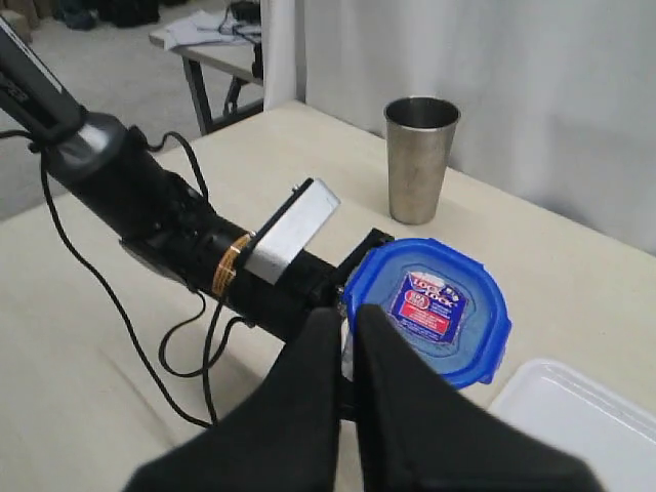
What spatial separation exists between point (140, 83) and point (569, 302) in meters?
3.09

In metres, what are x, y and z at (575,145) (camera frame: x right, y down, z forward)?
(0.303, -0.099, 0.622)

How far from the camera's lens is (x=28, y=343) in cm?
52.7

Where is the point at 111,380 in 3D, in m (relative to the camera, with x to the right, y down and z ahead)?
(-0.208, 0.149, 0.492)

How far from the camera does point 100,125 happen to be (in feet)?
1.10

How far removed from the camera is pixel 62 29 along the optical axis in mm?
3967

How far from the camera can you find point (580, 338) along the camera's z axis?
0.52 meters

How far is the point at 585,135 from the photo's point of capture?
60.7 centimetres

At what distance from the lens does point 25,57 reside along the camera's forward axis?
293 mm

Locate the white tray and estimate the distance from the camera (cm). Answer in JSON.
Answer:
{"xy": [574, 420], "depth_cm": 45.1}

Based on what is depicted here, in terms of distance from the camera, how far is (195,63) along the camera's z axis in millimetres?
1402

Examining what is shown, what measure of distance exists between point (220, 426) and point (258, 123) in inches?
34.19

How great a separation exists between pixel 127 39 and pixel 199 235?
153.93 inches

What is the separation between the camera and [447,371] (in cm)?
24.2

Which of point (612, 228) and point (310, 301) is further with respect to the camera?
point (612, 228)

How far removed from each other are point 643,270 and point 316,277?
1.504ft

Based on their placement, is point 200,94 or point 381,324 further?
point 200,94

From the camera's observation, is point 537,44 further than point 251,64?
No

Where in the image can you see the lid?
(431, 309)
